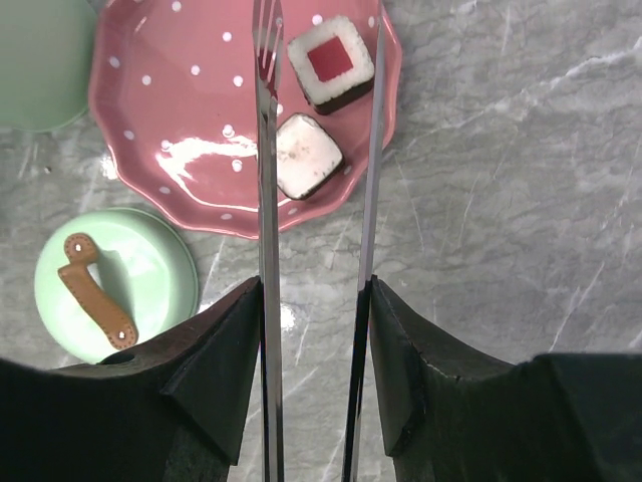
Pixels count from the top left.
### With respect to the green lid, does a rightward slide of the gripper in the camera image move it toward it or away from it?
away from it

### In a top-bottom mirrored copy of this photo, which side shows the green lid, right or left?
left

